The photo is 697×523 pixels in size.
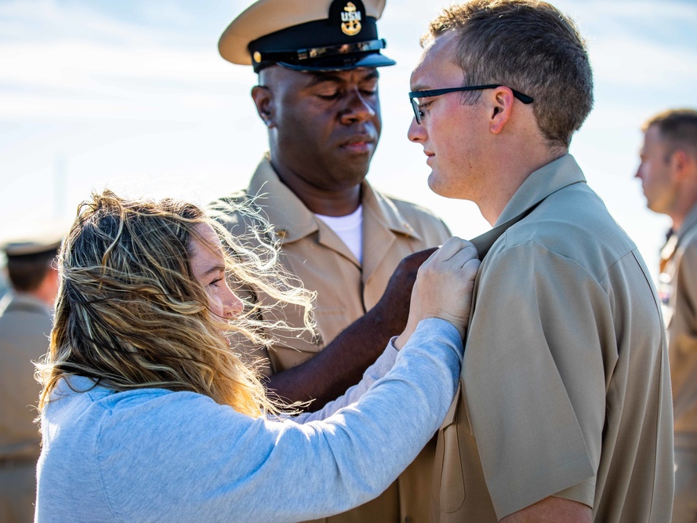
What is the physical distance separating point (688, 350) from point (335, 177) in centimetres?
246

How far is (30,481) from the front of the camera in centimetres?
421

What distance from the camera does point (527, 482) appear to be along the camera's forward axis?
156 centimetres

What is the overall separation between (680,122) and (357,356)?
10.5 feet

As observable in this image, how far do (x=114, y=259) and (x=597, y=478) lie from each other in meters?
1.21

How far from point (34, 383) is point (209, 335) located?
2884 millimetres

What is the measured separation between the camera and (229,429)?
155cm

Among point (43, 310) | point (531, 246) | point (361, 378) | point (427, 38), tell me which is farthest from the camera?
point (43, 310)

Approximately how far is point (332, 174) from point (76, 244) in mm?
1479

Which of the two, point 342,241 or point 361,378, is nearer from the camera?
point 361,378

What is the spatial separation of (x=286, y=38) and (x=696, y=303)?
8.85 feet

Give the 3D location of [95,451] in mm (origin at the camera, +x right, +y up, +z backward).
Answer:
(-506, -379, -1489)

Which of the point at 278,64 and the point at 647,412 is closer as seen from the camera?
the point at 647,412

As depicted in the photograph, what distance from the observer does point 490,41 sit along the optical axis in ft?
6.20

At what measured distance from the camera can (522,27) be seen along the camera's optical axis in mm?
1878

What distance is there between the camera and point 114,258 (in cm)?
173

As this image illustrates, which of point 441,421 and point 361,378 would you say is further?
point 361,378

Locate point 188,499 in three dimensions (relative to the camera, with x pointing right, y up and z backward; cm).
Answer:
(-32, -48, -149)

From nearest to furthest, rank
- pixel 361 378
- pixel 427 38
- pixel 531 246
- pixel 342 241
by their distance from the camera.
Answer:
1. pixel 531 246
2. pixel 427 38
3. pixel 361 378
4. pixel 342 241

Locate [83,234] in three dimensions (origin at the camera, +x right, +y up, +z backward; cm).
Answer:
(-64, 7, -180)

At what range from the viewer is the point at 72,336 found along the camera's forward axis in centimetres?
173

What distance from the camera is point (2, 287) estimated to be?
25.4m

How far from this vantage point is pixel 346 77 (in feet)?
10.1
